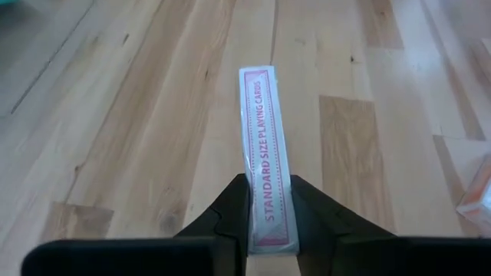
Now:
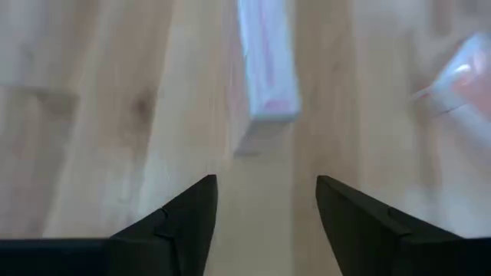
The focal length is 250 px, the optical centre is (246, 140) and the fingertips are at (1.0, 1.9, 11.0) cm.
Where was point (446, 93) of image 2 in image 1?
[490, 215]
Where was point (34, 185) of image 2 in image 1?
out of view
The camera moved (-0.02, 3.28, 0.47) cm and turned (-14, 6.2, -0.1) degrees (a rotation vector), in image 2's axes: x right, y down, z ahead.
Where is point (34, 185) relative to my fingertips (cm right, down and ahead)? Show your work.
In image 1: out of view, so can't triangulate
Estimated depth ≈ 12.9 cm
Right of the camera ≈ -11.2 cm
Down from the camera ≈ 2.4 cm
From the fingertips = (right, down, depth) − fingertips = (-11.2, 2.4, 12.9) − (1.0, 1.9, 11.0) = (-12.2, 0.5, 1.9) cm
If I closed now, would that point be between the fingertips? no
